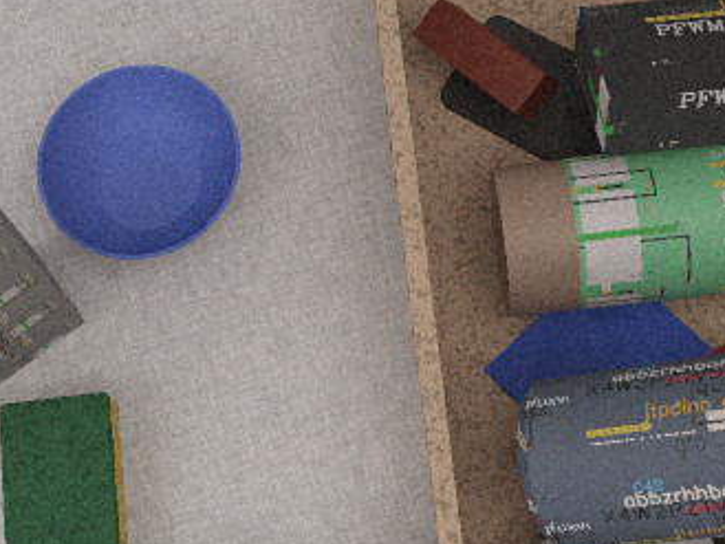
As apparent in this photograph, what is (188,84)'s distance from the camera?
1.018 m

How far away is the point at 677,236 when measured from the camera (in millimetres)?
913

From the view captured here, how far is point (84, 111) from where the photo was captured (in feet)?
3.365

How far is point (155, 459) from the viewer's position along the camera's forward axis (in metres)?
0.984

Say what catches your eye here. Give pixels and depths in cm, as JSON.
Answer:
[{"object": "bowl", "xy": [137, 161], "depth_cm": 103.6}]

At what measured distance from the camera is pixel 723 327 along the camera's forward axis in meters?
0.987

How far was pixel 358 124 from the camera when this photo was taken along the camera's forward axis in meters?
1.039
